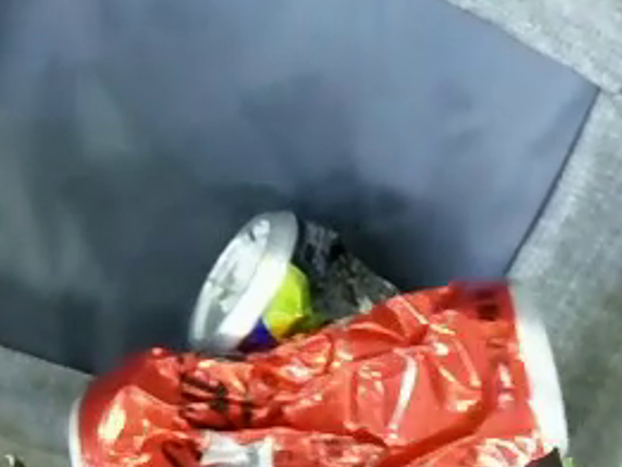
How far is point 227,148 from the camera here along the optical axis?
0.871 ft

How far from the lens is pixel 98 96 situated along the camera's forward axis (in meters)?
0.255

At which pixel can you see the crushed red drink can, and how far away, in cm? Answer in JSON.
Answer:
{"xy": [318, 415], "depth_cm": 22.6}

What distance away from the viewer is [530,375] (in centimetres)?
23.0

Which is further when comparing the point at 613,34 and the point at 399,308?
the point at 613,34

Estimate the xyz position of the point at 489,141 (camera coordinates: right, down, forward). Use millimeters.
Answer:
(58, -30, 275)

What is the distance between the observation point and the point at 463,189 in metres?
0.279

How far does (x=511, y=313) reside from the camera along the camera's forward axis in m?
0.234

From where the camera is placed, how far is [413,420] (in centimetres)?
22.6

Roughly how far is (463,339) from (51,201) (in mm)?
133

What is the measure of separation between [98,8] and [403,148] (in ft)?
0.341

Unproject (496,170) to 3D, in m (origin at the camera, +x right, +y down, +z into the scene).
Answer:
(0.061, -0.021, 0.278)

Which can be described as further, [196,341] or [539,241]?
[539,241]

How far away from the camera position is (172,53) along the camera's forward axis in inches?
9.97

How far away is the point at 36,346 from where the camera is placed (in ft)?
0.917

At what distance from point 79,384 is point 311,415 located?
3.87 inches

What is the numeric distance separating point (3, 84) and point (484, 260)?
0.546 feet

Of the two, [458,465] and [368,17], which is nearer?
[458,465]
